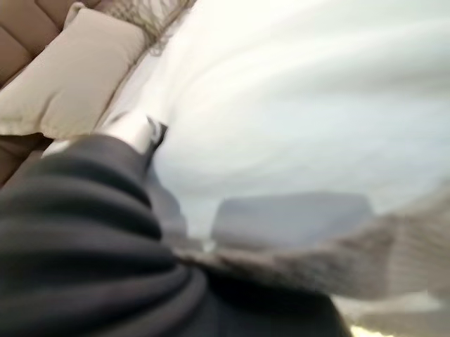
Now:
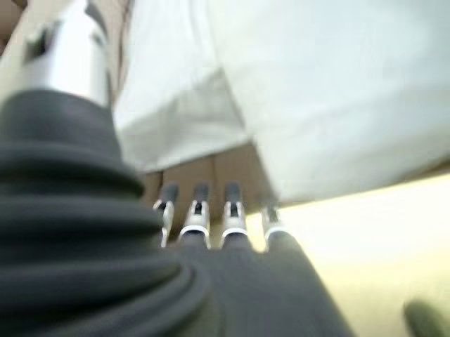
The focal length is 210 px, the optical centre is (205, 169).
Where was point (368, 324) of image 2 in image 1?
out of view
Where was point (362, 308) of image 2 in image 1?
out of view
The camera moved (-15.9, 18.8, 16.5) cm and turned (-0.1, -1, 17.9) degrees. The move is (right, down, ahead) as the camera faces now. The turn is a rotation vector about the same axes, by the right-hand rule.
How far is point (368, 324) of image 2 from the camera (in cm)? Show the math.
Same point in image 1: out of view, so can't triangulate
Estimated depth ~ 39.4 cm
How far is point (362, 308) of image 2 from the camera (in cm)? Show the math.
Same point in image 1: out of view, so can't triangulate
Estimated depth ~ 40.7 cm
